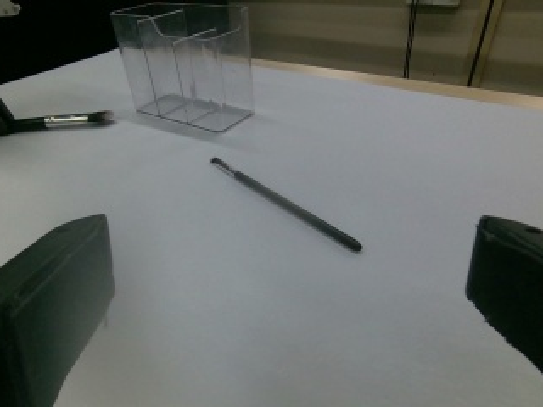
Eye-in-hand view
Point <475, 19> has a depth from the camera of 124 cm.
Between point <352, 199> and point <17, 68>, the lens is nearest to point <352, 199>.
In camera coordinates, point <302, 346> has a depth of 17 cm.
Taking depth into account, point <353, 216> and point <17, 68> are 86 cm apart.
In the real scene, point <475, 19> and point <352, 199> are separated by 132 cm, point to point.
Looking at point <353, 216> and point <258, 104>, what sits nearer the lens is point <353, 216>.
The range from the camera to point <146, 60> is 35 cm.
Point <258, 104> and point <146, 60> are 12 cm apart.
